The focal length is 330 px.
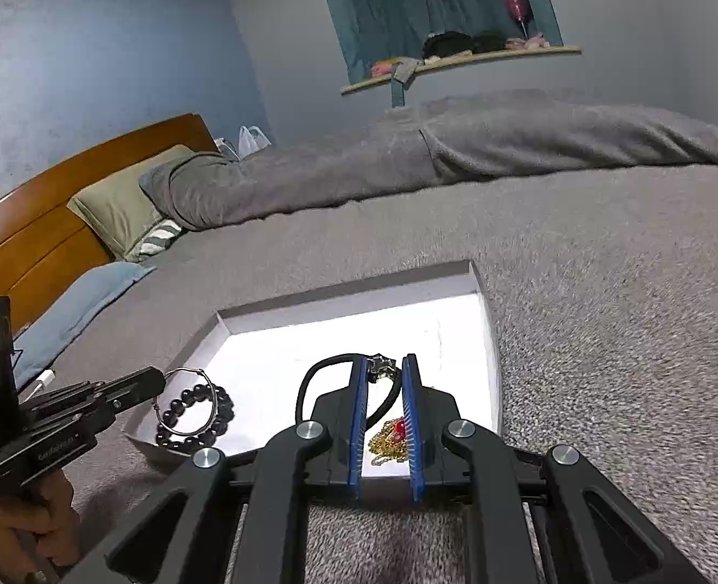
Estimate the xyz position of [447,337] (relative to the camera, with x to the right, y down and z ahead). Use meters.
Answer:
(0.067, 0.035, 0.247)

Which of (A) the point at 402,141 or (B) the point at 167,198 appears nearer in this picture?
(A) the point at 402,141

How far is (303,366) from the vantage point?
0.282m

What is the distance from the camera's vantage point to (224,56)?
1.794 m

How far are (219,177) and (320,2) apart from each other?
164.4cm

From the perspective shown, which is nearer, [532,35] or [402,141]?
[402,141]

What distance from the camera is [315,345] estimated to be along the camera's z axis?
30.2 cm

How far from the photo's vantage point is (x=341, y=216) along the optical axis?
63.9 centimetres

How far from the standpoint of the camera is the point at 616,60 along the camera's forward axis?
1198mm

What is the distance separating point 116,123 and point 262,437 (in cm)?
178.4

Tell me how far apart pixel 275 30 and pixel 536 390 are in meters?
2.659

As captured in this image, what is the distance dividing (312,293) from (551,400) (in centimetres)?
23.1

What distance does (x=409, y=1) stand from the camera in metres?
1.841

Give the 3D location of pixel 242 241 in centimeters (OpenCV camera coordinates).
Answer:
(-26.6, -11.3, 72.3)

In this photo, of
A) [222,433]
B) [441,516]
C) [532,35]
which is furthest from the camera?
[532,35]

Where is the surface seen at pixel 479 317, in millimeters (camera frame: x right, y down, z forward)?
(95, 20, 251)

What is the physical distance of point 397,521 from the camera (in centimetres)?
13.9

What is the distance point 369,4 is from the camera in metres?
1.804

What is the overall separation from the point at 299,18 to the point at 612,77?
2.131 m

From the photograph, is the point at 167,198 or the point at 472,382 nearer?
the point at 472,382

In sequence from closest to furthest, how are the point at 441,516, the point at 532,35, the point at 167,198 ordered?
the point at 441,516 → the point at 167,198 → the point at 532,35

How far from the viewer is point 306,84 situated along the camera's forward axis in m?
2.028

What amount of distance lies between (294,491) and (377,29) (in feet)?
8.808
